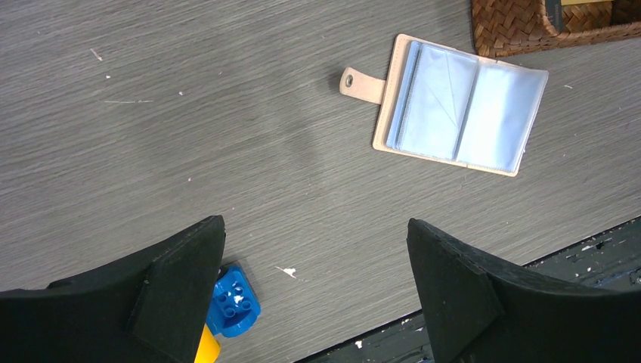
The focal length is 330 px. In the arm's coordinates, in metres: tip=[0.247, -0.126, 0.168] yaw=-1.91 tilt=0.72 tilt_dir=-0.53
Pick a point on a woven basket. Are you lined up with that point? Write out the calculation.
Woven basket: at (515, 30)
Spot straight below the gripper: (288, 175)
Error right in the picture ≈ 0.175 m
Error up in the picture ≈ 0.118 m
Picture right, in the arm's axes = (cos(yaw), sin(yaw)) = (cos(-1.91), sin(-1.91)) = (-0.333, -0.943)
Picture up, in the arm's axes = (-sin(yaw), cos(yaw)) = (0.943, -0.333)
Move = error right * picture right + error up * picture up = 0.175 * (-0.333, -0.943) + 0.118 * (0.943, -0.333) = (0.053, -0.204) m
Target = tip + move = (0.247, -0.126) + (0.053, -0.204) = (0.300, -0.330) m
Length of the move = sqrt(0.053^2 + (-0.204)^2) = 0.211 m
Lined up (within 0.02 m)? 0.211 >= 0.02, so no
